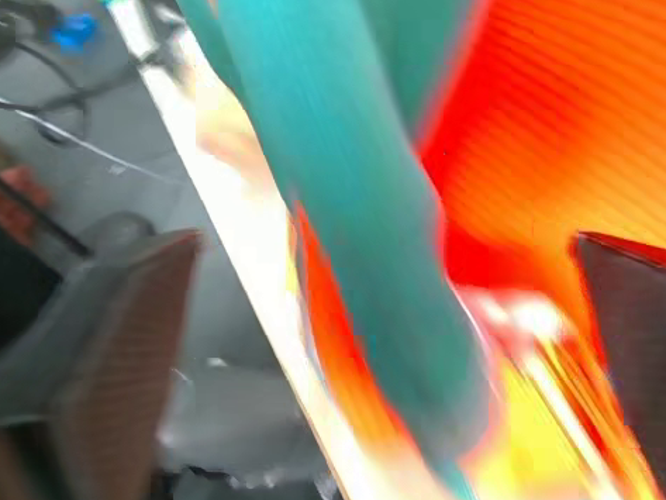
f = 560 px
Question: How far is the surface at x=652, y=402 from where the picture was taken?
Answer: 3.1 inches

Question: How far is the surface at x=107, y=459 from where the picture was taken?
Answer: 2.7 inches

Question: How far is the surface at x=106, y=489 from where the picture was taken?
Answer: 2.7 inches

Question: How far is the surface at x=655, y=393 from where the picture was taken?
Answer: 3.0 inches

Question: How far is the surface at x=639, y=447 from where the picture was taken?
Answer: 3.3 inches

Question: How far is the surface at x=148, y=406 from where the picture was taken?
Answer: 3.1 inches

